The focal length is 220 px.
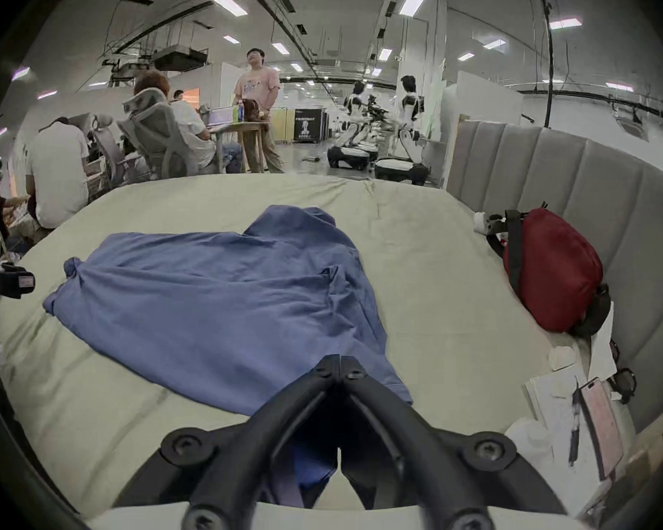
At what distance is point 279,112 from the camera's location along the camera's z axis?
5.629 metres

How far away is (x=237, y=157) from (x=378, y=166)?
5.857ft

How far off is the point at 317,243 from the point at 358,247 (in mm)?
80

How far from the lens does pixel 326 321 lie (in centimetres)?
24.6

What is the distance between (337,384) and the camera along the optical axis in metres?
0.085

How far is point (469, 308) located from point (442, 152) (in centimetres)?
312.8

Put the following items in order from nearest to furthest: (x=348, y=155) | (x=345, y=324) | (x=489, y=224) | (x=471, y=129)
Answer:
(x=345, y=324) → (x=489, y=224) → (x=471, y=129) → (x=348, y=155)

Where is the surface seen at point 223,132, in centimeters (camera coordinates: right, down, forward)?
(-76.4, -91.5, 122.8)

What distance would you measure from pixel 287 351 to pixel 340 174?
3289mm

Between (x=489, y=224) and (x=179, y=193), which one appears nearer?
(x=489, y=224)

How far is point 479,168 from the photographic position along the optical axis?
2.009 ft

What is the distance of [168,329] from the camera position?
21.9 centimetres

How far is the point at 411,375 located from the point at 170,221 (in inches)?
24.83

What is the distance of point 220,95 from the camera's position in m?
4.436

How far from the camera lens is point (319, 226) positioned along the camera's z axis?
0.404m

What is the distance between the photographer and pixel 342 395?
0.082 metres

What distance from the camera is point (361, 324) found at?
0.247 m

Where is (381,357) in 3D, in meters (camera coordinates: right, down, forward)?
(0.051, 0.098, 0.212)

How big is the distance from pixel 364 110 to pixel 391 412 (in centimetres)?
378.6

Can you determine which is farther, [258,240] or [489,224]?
[489,224]

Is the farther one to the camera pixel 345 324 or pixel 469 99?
pixel 469 99

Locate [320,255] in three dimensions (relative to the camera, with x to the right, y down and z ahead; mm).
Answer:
(-18, -16, 362)

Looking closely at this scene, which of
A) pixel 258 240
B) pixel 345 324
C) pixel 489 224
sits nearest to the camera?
pixel 345 324
